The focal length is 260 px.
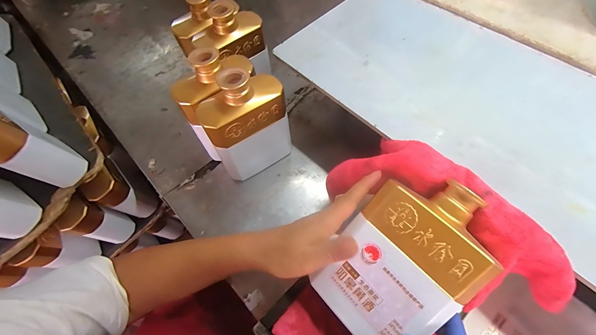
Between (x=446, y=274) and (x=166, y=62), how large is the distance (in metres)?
0.611

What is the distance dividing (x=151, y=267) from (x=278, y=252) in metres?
0.148

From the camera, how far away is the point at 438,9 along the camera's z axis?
387mm

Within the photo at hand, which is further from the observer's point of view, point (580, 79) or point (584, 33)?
point (580, 79)

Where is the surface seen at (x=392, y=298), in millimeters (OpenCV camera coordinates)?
(83, 116, 226)

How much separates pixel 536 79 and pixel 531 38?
0.095 m

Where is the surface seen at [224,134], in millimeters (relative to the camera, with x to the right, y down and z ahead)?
(-90, -40, 313)

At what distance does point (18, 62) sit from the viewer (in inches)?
21.49

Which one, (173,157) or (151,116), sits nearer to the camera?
(173,157)

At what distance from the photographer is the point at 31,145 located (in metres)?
0.334

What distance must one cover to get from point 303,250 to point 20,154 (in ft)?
1.258

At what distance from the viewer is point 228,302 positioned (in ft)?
1.411

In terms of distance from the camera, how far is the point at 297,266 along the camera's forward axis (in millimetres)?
236

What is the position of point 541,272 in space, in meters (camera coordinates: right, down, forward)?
(0.232, 0.100, 0.245)

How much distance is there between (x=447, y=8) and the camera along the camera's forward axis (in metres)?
0.383

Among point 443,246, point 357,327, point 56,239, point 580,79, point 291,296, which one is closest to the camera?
point 443,246

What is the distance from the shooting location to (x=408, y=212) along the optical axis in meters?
0.226

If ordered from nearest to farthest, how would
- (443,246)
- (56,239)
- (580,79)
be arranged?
1. (443,246)
2. (580,79)
3. (56,239)

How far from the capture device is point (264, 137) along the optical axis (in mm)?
392

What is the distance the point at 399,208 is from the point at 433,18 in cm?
31.8

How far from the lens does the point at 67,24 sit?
659 mm

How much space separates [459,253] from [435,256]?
17 millimetres

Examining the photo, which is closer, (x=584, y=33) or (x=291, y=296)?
(x=291, y=296)
